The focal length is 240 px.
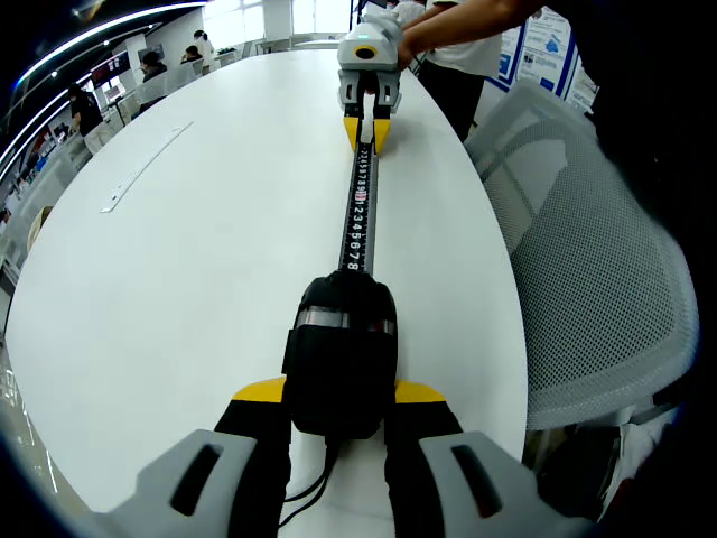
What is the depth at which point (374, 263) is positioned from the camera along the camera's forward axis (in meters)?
0.203

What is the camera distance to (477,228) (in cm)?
23.6

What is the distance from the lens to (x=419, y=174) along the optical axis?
277mm

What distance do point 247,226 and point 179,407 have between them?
178mm

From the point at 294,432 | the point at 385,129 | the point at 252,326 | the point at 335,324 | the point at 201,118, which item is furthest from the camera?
the point at 201,118

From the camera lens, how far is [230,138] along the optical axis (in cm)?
31.7

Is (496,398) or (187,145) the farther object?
(187,145)

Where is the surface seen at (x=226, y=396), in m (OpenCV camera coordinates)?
(-0.088, 0.090, 0.138)

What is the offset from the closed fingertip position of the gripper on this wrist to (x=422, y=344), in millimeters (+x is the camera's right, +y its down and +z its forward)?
(53, -3, 53)

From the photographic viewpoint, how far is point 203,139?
1.055 feet

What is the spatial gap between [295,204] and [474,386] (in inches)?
9.36

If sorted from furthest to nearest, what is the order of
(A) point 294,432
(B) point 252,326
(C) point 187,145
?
(C) point 187,145
(B) point 252,326
(A) point 294,432

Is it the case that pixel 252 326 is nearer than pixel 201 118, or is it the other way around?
pixel 252 326

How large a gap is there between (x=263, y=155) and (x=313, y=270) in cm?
20.3

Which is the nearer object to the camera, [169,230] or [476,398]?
[476,398]

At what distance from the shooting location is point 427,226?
0.230 m

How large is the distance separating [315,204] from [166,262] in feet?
0.559

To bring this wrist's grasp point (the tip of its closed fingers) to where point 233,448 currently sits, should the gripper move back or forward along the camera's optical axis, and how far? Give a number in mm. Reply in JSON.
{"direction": "back", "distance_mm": 66}

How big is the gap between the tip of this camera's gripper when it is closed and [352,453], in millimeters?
65

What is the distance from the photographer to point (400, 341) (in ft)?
0.557

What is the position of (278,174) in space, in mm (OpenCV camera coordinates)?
(-85, -119, 261)

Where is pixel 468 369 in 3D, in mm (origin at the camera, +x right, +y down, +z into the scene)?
(95, 77, 159)

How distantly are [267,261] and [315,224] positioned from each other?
2.31 inches

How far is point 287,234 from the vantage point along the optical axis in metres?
0.214

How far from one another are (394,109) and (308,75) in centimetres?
55.7

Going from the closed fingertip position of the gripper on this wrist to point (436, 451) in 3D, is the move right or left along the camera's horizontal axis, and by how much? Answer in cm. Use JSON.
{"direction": "right", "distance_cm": 2.3}

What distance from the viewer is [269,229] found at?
216 millimetres
